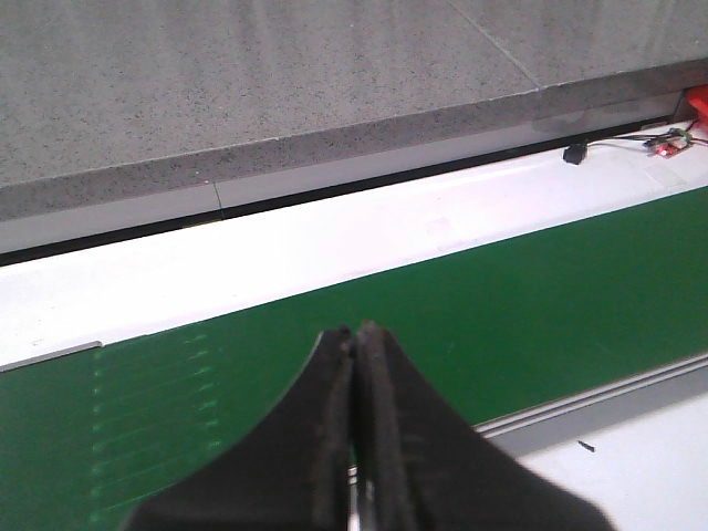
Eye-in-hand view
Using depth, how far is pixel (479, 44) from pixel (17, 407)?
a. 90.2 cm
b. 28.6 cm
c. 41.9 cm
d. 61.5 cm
d. 61.5 cm
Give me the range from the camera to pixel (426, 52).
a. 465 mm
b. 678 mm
b. 678 mm
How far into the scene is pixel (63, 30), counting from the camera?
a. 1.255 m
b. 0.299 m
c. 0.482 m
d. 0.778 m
d. 0.778 m
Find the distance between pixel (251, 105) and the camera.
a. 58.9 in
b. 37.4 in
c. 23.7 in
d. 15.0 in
c. 23.7 in
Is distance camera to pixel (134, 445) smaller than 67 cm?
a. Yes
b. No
a. Yes
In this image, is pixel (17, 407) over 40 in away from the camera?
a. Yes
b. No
b. No
